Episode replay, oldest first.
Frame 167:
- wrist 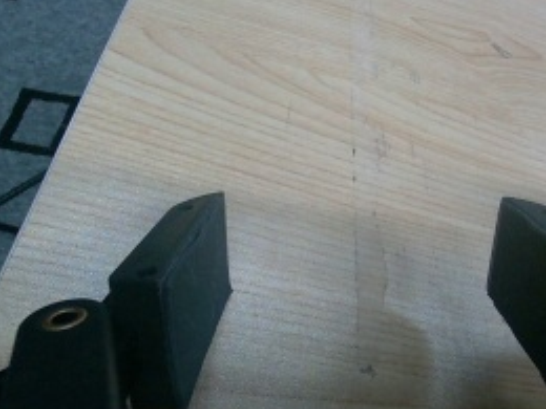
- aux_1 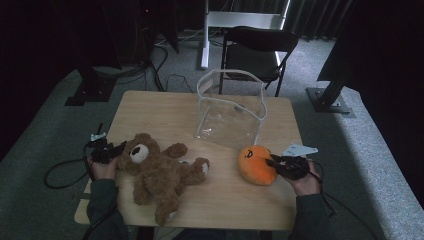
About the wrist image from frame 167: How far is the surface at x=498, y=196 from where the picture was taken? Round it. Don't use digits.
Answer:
fourteen centimetres
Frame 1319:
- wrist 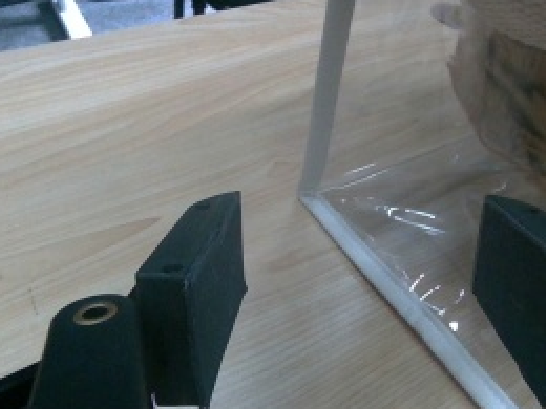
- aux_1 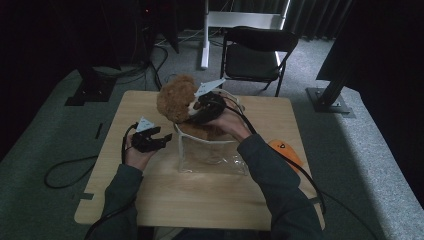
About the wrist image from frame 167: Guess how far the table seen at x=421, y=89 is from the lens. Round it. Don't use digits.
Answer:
sixteen centimetres
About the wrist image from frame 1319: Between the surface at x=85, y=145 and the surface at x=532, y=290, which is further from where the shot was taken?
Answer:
the surface at x=85, y=145
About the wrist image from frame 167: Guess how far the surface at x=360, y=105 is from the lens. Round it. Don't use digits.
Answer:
fifteen centimetres
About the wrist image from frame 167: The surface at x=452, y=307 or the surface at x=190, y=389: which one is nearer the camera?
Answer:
the surface at x=190, y=389
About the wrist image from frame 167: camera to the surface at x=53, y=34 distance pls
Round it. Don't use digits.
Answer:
ninety-five centimetres
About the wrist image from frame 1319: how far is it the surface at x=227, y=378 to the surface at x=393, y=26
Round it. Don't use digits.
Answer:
thirty-two centimetres
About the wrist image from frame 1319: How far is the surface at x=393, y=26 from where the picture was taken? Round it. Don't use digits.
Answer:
thirty-eight centimetres
